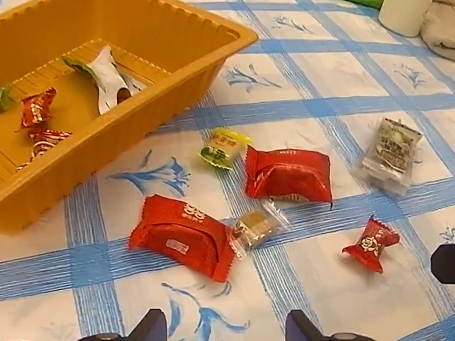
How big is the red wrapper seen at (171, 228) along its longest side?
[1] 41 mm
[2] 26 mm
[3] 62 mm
3

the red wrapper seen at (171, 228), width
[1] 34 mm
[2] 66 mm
1

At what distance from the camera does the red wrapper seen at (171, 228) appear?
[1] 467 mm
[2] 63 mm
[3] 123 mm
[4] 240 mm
4

